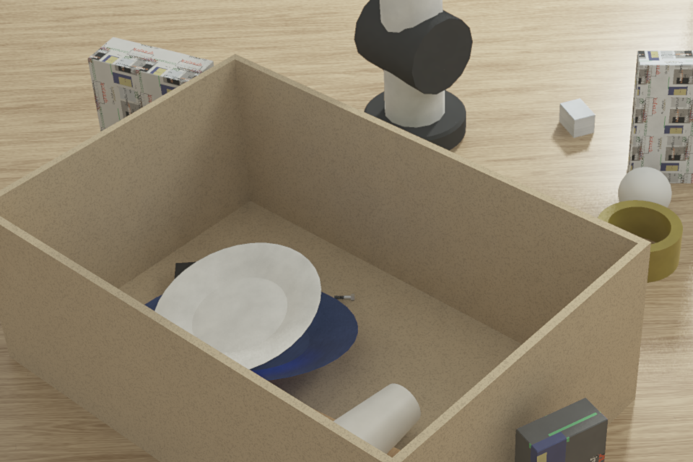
Distance of the plate at pixel (x=245, y=300) from the lens? In m, please. Format: JSON
Answer: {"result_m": 1.64}
For this image, determine the depth of the surface at (x=35, y=375). In m, please. Format: JSON
Answer: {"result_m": 1.71}
Report the depth value at the ball at pixel (x=645, y=186). In m, please. Format: JSON
Answer: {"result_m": 1.84}
For this image, determine the depth of the surface at (x=135, y=265). In m, please. Format: JSON
Answer: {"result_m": 1.83}
